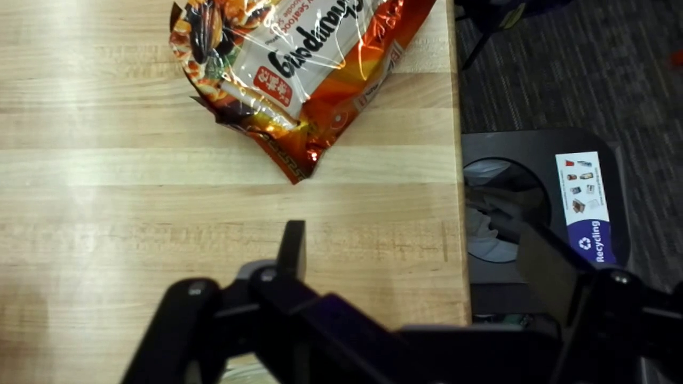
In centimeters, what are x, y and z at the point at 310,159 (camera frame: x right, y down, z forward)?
(-2.1, -2.2, 26.0)

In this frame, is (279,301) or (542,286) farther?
(542,286)

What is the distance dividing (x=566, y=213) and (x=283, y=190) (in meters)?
0.647

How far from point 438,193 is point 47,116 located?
28.4 cm

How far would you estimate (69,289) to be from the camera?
264mm

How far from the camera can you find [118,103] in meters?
0.282

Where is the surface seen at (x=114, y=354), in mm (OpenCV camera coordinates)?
(-149, 106, 257)

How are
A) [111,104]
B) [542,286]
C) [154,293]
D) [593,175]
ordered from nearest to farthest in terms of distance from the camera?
[542,286] < [154,293] < [111,104] < [593,175]

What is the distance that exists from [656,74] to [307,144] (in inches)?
62.00

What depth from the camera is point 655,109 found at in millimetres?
1309

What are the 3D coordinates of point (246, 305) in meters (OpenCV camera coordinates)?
(-0.026, 0.031, 0.109)

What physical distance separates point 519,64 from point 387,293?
131.9 centimetres

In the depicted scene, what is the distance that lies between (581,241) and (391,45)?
64.8cm

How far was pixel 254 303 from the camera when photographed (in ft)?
0.354

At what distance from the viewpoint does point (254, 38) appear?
0.776 ft

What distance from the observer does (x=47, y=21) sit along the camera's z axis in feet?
0.960

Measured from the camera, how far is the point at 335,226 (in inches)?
10.44

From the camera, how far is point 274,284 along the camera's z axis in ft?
0.355

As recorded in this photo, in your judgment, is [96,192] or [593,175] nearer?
[96,192]

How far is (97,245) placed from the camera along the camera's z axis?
0.877ft

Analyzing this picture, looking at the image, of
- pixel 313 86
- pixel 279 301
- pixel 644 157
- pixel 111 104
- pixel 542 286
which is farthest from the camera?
pixel 644 157

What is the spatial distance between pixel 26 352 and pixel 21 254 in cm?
6.5

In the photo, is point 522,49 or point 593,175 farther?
point 522,49
